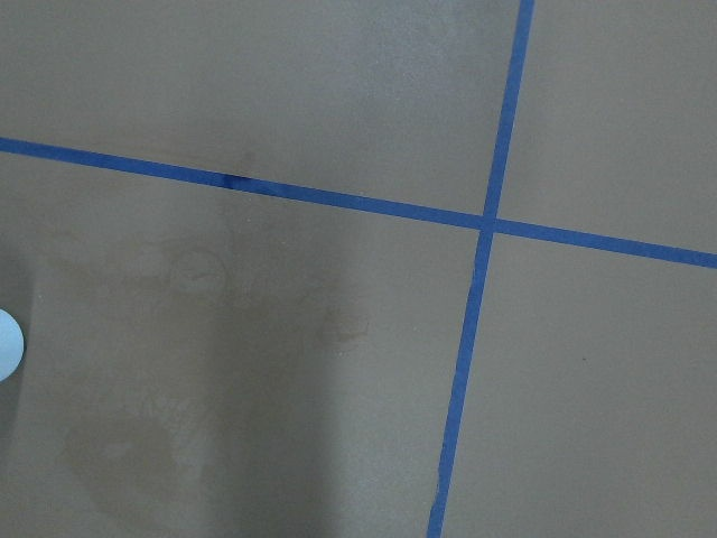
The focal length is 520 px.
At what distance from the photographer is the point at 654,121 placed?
0.369m

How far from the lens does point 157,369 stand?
1.238ft

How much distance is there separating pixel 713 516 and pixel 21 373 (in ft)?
1.684

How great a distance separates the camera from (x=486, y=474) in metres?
0.372

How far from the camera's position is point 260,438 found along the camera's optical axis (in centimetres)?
37.5

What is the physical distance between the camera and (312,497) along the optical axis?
374 millimetres

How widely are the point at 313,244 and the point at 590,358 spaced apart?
21.5cm

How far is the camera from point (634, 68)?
36.9 centimetres

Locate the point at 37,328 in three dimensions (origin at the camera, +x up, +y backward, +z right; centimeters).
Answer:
(-4.6, -38.0, -23.7)

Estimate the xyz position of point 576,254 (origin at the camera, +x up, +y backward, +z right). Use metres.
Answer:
(0.009, -0.370, 0.156)

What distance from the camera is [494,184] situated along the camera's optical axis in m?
0.372

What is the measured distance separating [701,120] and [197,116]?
0.363 m

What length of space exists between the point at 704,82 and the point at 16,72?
50.2 cm

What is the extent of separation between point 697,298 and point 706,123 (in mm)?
125

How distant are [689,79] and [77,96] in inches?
17.48

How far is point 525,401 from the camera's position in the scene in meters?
0.371

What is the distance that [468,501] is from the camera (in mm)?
372

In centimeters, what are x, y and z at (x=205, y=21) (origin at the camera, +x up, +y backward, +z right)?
(18.0, -37.8, -11.2)
